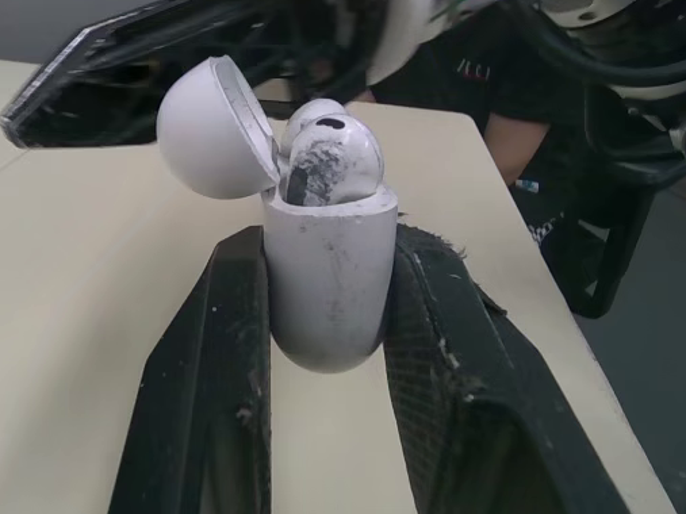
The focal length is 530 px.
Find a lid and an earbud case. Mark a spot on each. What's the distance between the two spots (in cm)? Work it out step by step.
Lid: at (207, 129), depth ≈ 7.7 cm
Earbud case: at (326, 276), depth ≈ 7.5 cm
Offset in the image plane ≈ 2.7 cm
Depth offset = 7.7 - 7.5 = 0.2 cm
Total distance = sqrt(offset in the image plane^2 + depth offset^2) = sqrt(2.7^2 + 0.2^2) = 2.7 cm
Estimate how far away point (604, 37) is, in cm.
22.1
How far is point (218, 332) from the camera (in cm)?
6.6
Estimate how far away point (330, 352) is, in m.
0.079
